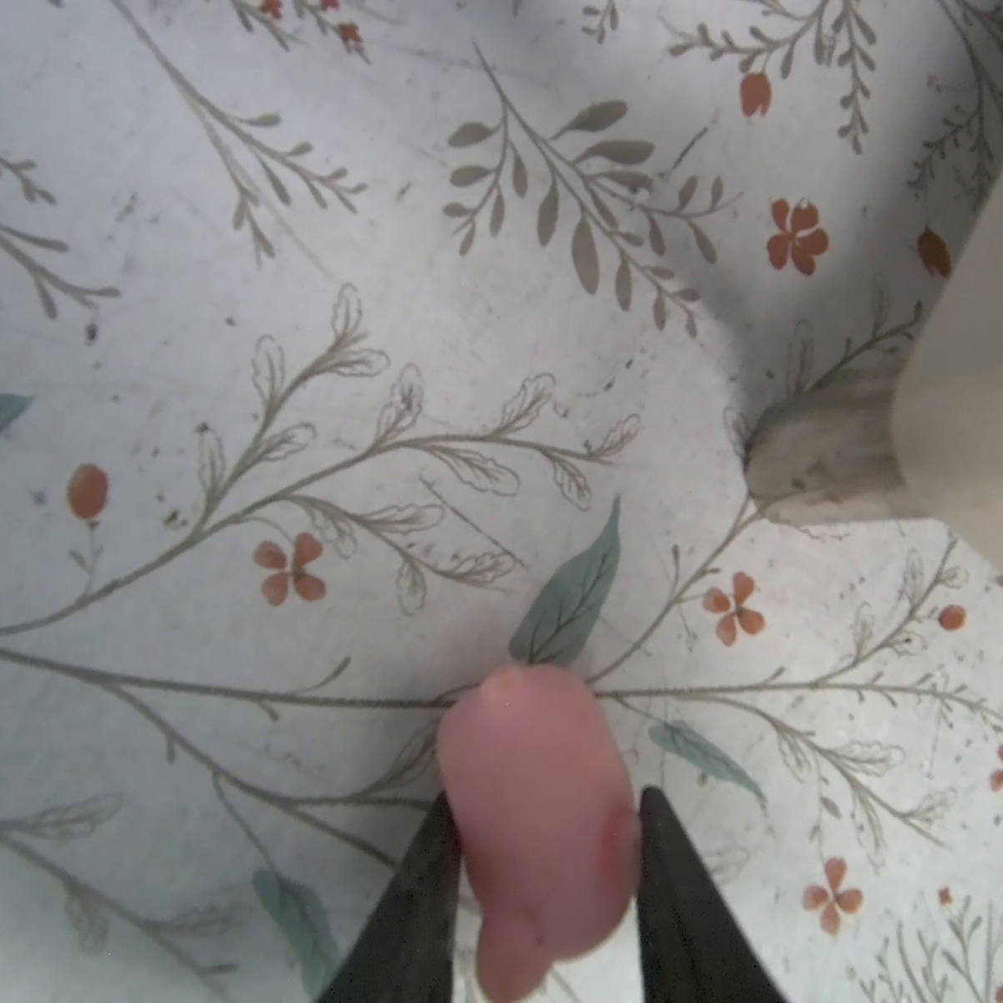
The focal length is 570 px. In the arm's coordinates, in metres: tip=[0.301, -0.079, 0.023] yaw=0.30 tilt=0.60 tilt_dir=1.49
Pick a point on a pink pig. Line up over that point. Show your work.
Pink pig: at (527, 754)
Spot straight below the gripper: (543, 828)
Error right in the picture ≈ -0.004 m
Error up in the picture ≈ 0.014 m
Picture right, in the arm's axes = (cos(yaw), sin(yaw)) = (cos(0.30), sin(0.30)) = (0.955, 0.296)
Picture up, in the arm's axes = (-sin(yaw), cos(yaw)) = (-0.296, 0.955)
Move = error right × picture right + error up × picture up = -0.004 × (0.955, 0.296) + 0.014 × (-0.296, 0.955) = (-0.008, 0.012) m
New position = tip + move = (0.301, -0.079) + (-0.008, 0.012) = (0.293, -0.067) m
Distance to move = √((-0.008)² + 0.012²) = 0.014 m
Lined up before the move (within 0.02 m)? 0.014 < 0.02, so yes
